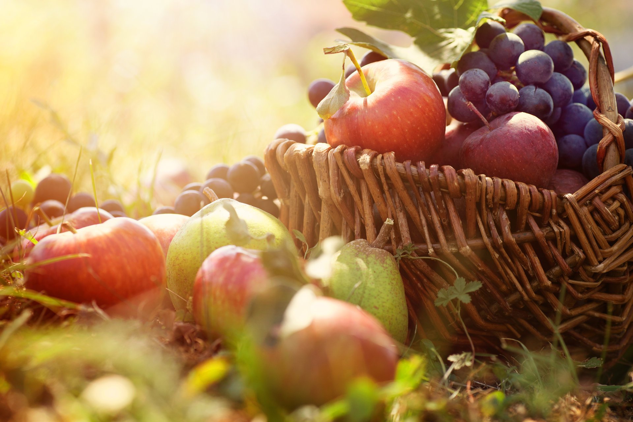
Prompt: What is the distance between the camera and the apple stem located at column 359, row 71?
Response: I'd say 32.4 centimeters.

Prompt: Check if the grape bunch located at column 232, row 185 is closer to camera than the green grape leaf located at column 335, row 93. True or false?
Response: False.

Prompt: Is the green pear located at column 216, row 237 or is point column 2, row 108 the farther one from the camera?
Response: The farther one is point column 2, row 108.

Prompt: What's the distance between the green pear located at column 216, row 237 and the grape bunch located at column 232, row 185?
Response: I get 11.9 centimeters.

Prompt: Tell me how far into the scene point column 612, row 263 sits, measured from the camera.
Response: That's 27.7 centimeters.

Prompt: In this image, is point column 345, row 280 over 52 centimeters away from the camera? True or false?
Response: False.

